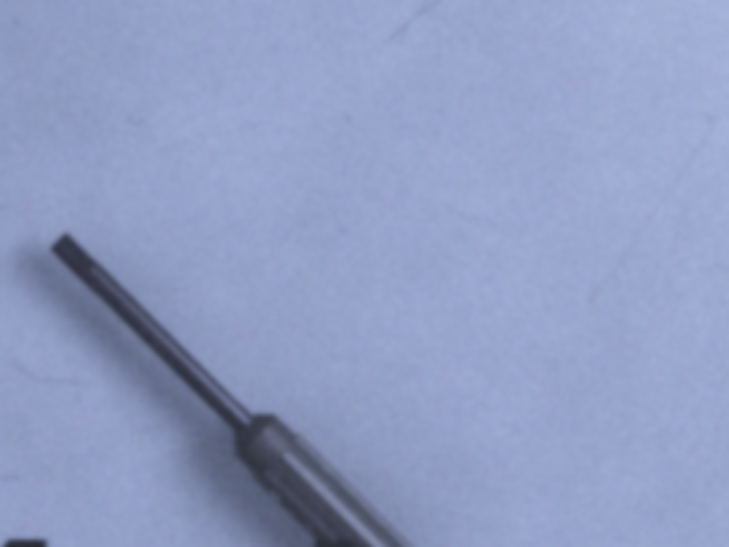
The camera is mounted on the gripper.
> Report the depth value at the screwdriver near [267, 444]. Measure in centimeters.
26.4 cm
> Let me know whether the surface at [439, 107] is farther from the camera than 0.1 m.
Yes
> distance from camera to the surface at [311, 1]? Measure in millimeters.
274 mm
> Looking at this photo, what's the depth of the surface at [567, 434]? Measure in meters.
0.284 m
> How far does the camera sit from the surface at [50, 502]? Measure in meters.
0.274 m
